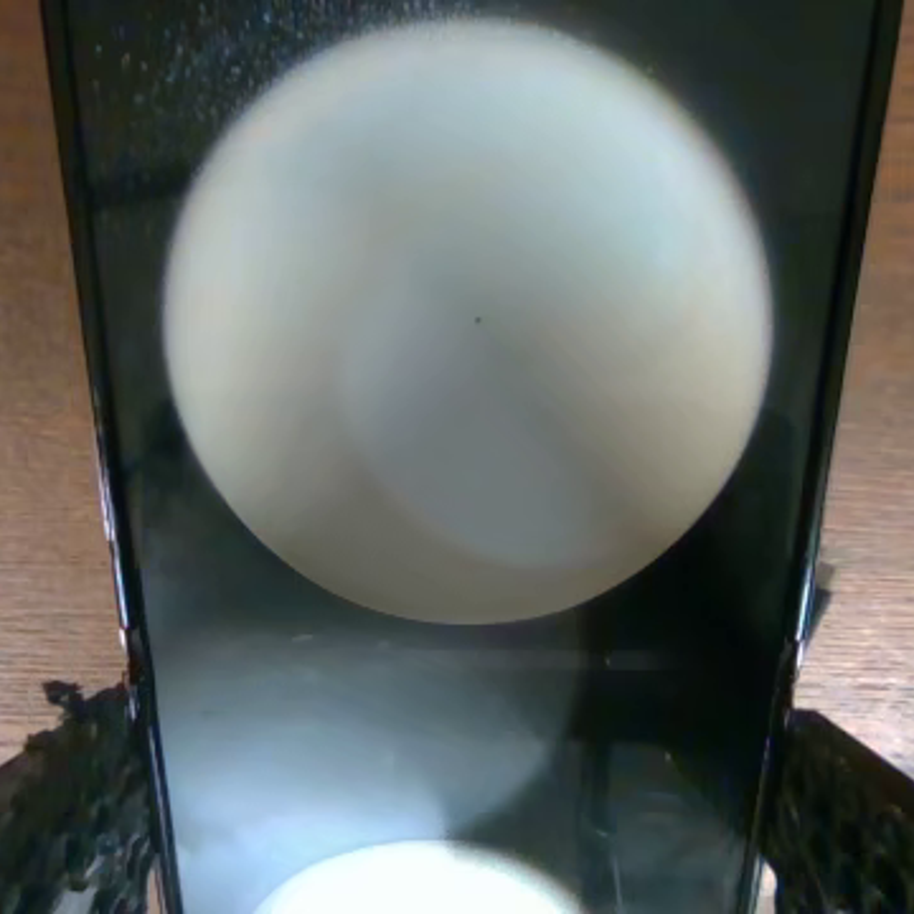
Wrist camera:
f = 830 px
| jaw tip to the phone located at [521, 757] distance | 1cm |
